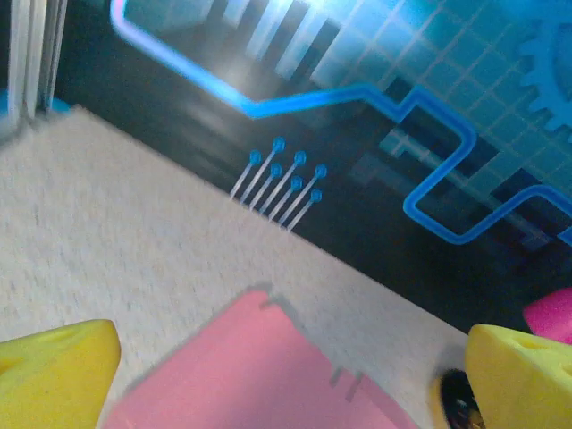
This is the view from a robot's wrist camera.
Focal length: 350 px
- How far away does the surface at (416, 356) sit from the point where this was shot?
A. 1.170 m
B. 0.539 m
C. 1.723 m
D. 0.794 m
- B
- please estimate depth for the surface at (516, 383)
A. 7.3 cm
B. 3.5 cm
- A
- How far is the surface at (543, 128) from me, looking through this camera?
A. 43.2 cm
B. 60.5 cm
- A
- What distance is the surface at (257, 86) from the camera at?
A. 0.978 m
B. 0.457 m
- B
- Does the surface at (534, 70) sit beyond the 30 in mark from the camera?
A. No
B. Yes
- A
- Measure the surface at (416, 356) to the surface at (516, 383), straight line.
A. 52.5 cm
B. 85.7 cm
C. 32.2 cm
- A
